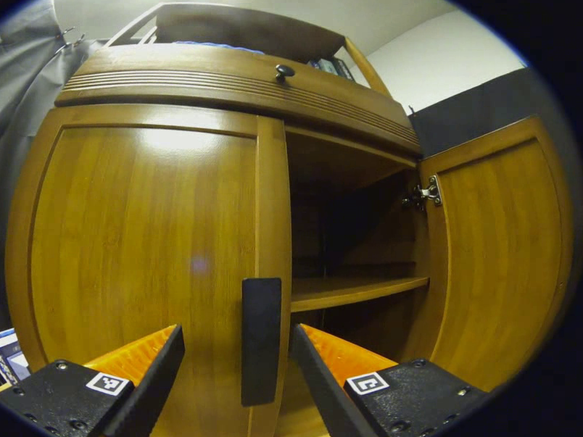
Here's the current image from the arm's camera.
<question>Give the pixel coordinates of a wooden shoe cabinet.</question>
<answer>(240, 87)</answer>
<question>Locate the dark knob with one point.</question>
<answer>(285, 70)</answer>
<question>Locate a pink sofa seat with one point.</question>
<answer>I can't spot any pink sofa seat.</answer>
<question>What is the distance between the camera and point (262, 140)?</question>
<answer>Roughly 21.9 cm from the viewpoint.</answer>
